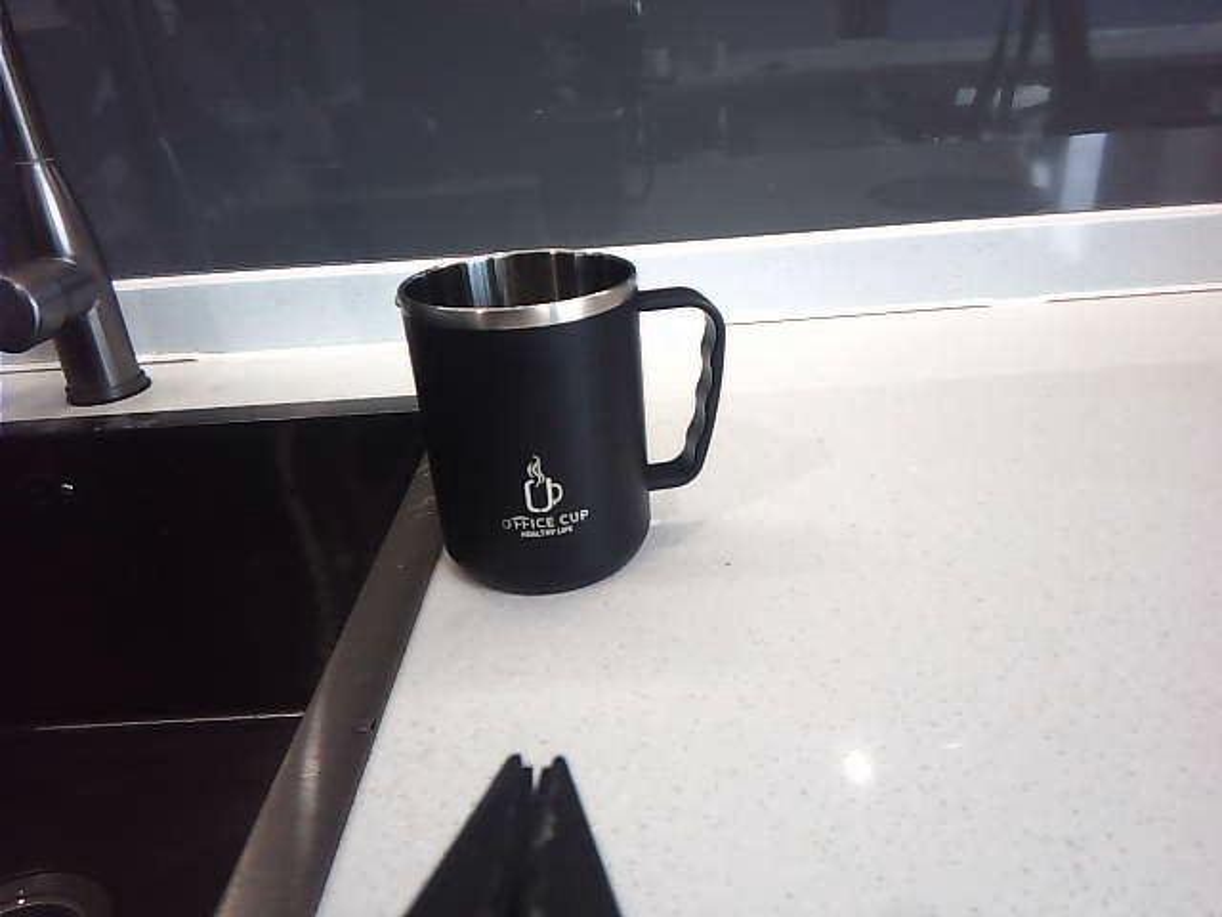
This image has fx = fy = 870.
1. Quick one: the mug narrower than 0.21 m? (Y/N)
Y
2. If the mug stays put, which way does the faucet go to reach it, right or left?
right
3. The faucet stays put while the mug is moved to it. Is that move closer to the camera or farther from the camera?
farther
